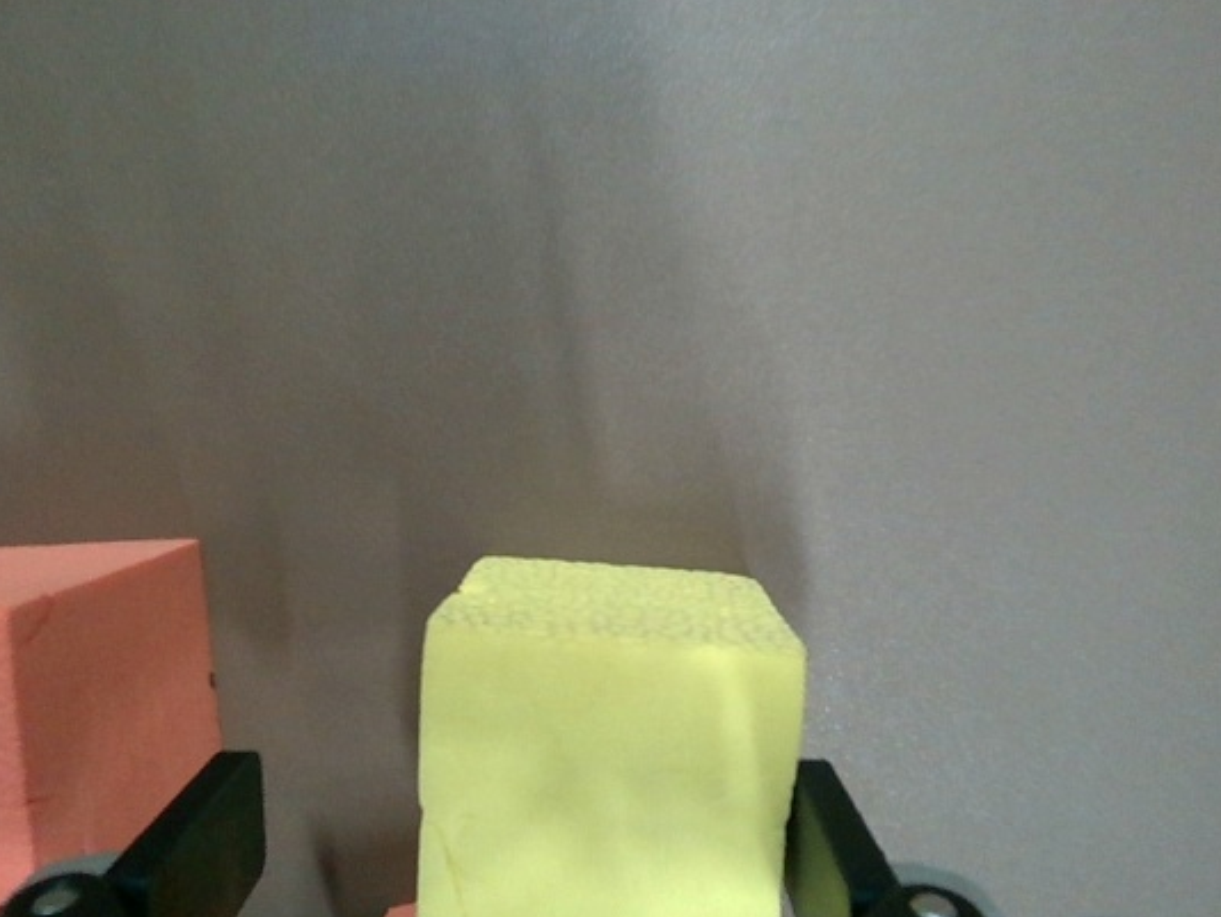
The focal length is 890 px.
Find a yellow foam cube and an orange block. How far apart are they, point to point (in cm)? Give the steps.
Yellow foam cube: pixel (611, 710), depth: about 13.1 cm
Orange block: pixel (28, 687), depth: about 13.7 cm
Difference in the image plane: about 9.1 cm
Depth difference = 13.7 - 13.1 = 0.6 cm
Total distance = sqrt(difference in the image plane^2 + depth difference^2) = sqrt(9.1^2 + 0.6^2) = 9.1 cm
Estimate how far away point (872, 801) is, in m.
0.193
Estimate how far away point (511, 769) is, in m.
0.132
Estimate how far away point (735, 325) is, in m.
0.185
